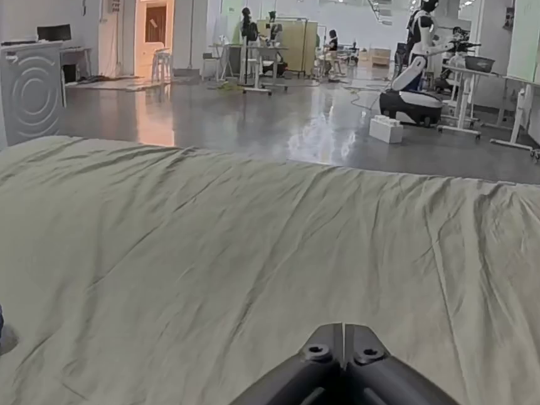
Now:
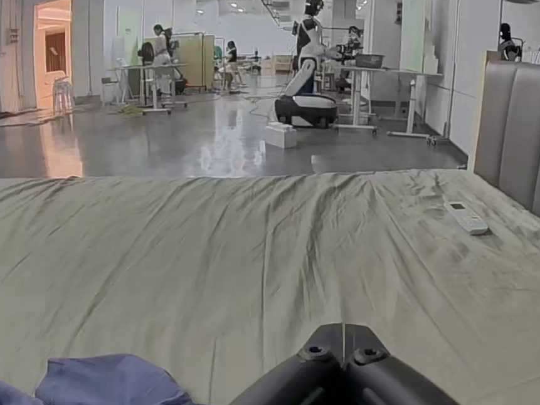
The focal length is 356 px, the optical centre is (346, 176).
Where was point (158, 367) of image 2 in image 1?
hidden
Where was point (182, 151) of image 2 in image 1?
[274, 132]
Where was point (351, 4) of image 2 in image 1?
[455, 4]
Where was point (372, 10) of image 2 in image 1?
[480, 12]
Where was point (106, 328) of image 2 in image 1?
[270, 335]
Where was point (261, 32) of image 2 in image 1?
[360, 24]
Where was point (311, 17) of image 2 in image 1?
[427, 13]
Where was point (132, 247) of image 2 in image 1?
[282, 237]
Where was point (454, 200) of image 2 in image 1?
out of view
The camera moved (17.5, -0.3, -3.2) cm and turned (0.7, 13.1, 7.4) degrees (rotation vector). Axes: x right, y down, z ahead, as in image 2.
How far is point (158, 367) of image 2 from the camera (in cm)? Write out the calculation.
In image 1: hidden, so can't triangulate
Depth by eye ≈ 33.5 cm
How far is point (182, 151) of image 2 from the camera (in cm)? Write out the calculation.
In image 1: (274, 132)
Lens distortion: too large to triangulate
Depth by eye ≈ 315.2 cm
